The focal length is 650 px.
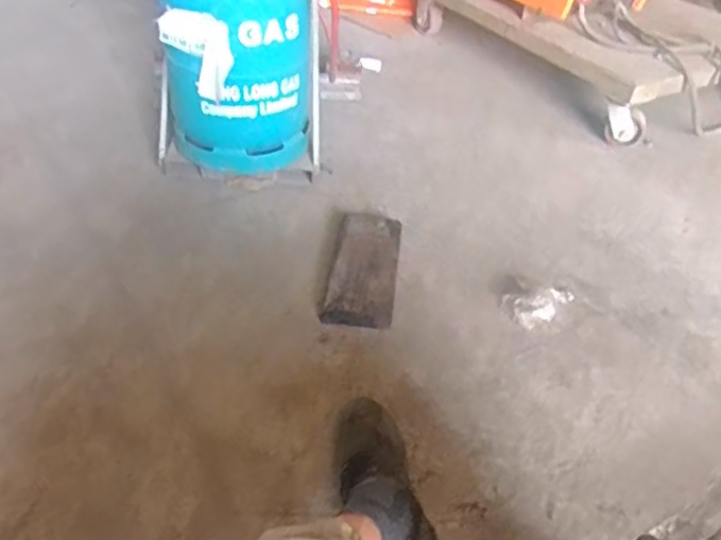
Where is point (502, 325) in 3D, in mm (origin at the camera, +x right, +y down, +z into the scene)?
(248, 96, 1126)

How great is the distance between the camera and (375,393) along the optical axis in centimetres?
99.9

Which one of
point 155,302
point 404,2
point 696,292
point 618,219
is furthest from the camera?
point 404,2

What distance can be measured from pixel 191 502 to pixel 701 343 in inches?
34.87

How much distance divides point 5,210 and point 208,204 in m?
0.396

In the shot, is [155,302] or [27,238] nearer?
[155,302]

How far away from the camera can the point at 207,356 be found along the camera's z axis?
1.030 m

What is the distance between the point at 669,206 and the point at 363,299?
813 millimetres

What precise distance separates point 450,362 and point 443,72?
1333 millimetres

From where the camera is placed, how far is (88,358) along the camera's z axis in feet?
3.274

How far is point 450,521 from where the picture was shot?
2.757 ft

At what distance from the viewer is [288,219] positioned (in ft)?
4.364

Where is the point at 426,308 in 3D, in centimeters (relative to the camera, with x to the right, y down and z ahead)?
(11.6, 6.8, 114.2)

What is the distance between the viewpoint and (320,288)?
114.8 cm

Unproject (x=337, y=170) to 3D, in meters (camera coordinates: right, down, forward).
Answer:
(-0.052, -0.224, 1.459)

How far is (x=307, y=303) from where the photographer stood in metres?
1.124

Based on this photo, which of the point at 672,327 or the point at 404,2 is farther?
the point at 404,2

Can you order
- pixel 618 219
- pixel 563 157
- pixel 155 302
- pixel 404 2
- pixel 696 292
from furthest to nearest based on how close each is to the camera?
pixel 404 2, pixel 563 157, pixel 618 219, pixel 696 292, pixel 155 302

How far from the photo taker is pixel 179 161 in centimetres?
138.9

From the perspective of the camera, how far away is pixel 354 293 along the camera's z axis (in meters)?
1.125

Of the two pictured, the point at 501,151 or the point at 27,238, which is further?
the point at 501,151

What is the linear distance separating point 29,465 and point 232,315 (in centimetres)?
37.7

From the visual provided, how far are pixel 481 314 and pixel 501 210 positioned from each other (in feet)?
1.196
